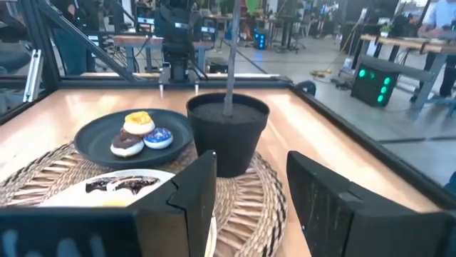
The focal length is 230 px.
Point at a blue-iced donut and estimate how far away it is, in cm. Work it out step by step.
Position in the image: (157, 137)
Opposite edges: (148, 146), (170, 131)
Size in the image = √((170 - 148)² + (146 - 131)²) = 27 px
Physical size ≈ 4.5 cm
Distance from the camera = focal length × physical size / size in the image = 230 × 4.5 / 27 = 38.3 cm
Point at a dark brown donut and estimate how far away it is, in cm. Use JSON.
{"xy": [127, 145], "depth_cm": 36.5}
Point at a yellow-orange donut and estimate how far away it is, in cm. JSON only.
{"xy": [137, 119], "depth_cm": 39.2}
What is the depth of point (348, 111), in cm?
288.7
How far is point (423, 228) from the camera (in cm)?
4.0
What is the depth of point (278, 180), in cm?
35.0
